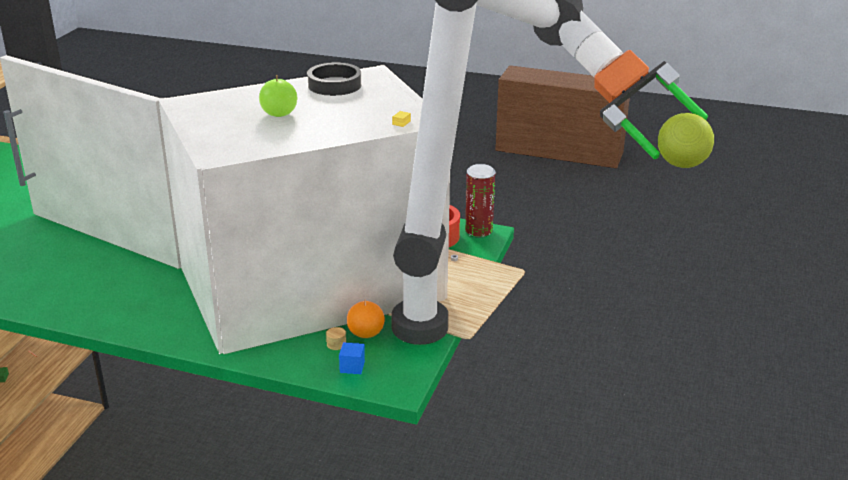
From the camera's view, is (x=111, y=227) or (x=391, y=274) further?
(x=111, y=227)

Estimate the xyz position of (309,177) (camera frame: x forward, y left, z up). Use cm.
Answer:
(151.3, 17.2, 9.4)

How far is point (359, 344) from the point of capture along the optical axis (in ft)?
5.159

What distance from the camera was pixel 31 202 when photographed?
6.475ft

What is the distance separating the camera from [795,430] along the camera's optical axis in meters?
2.855

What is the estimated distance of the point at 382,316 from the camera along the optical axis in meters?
1.629

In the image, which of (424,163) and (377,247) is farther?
(377,247)

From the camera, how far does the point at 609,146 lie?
4247 millimetres

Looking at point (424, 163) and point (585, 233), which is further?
point (585, 233)

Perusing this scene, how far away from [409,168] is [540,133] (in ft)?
9.228

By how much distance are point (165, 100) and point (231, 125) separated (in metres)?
0.158

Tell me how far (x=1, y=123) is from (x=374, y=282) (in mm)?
3594

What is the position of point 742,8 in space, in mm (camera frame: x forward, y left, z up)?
(4702, -1486, 1080)

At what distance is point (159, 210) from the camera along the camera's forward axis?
1.771m

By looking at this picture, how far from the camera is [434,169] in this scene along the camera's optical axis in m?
1.479

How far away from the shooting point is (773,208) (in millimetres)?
3990

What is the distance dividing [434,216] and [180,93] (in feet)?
12.253
